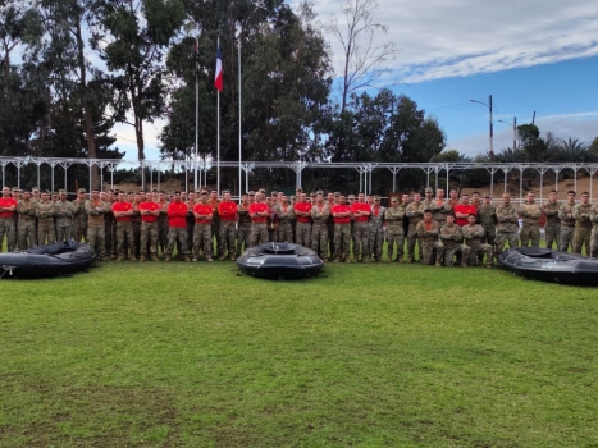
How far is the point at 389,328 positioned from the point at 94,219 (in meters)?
9.25

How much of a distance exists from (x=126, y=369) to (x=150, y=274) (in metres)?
6.72

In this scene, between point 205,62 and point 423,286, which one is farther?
point 205,62

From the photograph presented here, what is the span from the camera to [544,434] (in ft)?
16.0

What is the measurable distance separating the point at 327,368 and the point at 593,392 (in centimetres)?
250

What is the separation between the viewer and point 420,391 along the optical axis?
5.80 metres

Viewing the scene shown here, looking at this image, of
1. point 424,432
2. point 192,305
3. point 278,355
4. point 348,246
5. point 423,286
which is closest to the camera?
point 424,432

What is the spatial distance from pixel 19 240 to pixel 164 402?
11.3 m

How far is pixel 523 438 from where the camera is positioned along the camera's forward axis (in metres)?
4.80

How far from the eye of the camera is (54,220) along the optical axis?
15381mm

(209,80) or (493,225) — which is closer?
(493,225)

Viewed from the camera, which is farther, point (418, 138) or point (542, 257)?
point (418, 138)

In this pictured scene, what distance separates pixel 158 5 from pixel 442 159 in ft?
78.9

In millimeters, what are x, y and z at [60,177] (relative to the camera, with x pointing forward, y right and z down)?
(43998, -17549, -3447)

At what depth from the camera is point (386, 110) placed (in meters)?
40.7

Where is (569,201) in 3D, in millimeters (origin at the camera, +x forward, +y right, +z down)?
(15066, 6366, -531)

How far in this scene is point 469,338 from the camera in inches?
312

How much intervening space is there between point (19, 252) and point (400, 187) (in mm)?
32864

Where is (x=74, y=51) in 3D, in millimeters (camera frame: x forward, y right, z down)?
(38900, -14573, -11205)

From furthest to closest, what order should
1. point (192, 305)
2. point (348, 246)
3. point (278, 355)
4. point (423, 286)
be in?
point (348, 246) > point (423, 286) > point (192, 305) > point (278, 355)

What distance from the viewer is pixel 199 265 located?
1441 centimetres

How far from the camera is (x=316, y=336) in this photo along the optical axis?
25.8ft

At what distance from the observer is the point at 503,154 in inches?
1663
